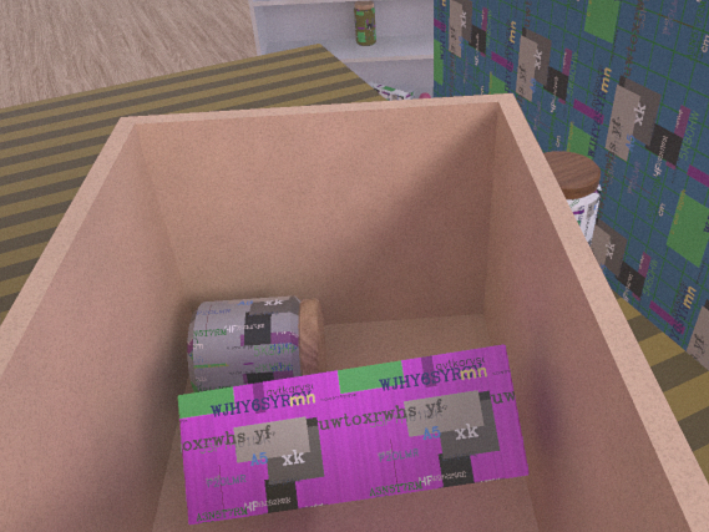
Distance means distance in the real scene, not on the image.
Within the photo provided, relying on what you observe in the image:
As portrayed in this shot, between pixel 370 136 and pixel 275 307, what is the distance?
0.153 metres

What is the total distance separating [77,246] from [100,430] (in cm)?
11.1

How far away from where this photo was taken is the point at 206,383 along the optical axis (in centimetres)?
51.1

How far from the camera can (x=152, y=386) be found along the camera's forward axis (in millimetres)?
499

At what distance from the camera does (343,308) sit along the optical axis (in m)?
0.619

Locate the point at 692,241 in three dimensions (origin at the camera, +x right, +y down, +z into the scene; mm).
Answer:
(449, -33, 855)

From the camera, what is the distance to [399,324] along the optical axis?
62.5cm

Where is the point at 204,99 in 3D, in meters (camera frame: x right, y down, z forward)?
(-0.238, -0.266, 1.070)

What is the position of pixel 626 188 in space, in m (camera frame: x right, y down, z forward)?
(0.396, -0.113, 0.944)

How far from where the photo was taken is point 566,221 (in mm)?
368

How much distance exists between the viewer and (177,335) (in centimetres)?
57.0

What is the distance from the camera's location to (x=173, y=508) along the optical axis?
1.605 feet

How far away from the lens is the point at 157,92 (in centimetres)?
110.1

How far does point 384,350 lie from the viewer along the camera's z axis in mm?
599
